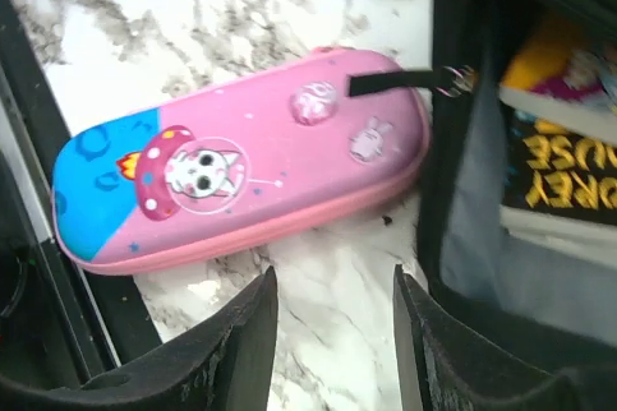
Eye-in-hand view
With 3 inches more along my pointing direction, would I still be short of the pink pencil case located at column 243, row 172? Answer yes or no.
yes

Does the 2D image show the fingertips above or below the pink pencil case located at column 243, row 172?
below

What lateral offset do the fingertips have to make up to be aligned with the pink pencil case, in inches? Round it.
2 inches to the left

